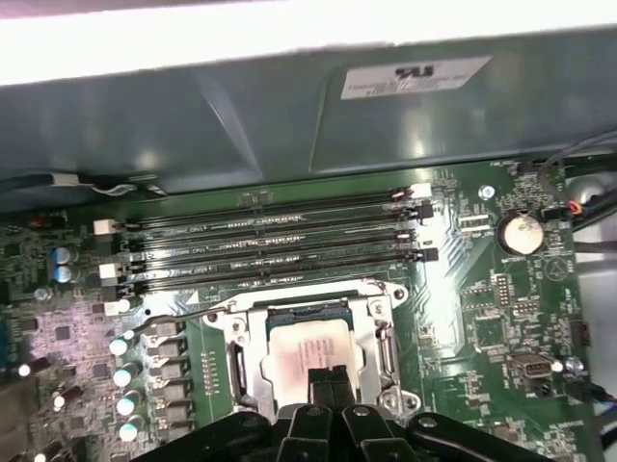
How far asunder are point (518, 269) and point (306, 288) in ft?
0.36

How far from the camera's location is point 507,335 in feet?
0.65

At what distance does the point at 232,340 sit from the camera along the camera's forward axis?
0.19 meters

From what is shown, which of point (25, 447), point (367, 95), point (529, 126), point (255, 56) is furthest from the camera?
point (25, 447)

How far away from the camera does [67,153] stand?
119mm

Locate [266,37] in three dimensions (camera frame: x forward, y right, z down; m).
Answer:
(0.045, -0.005, -0.023)

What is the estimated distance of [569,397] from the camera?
7.77 inches

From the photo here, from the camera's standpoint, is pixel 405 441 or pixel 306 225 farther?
pixel 306 225

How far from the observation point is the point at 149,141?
4.48 inches

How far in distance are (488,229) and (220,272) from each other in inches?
5.48

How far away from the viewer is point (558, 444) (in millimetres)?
197

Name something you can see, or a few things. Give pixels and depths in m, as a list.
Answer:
- green motherboard [482, 289]: 0.197 m
- thin metal lever rod [178, 316]: 0.190 m
- coin battery [522, 232]: 0.192 m
- cpu cover [383, 331]: 0.188 m

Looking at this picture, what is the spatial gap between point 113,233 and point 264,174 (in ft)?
0.24

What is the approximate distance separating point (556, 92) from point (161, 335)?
0.18m

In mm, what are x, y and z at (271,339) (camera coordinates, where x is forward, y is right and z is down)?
(184, -17, 50)

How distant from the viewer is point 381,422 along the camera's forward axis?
0.11 meters

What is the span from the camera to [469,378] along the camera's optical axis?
19.5 cm

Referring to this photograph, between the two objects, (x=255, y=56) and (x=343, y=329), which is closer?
(x=255, y=56)
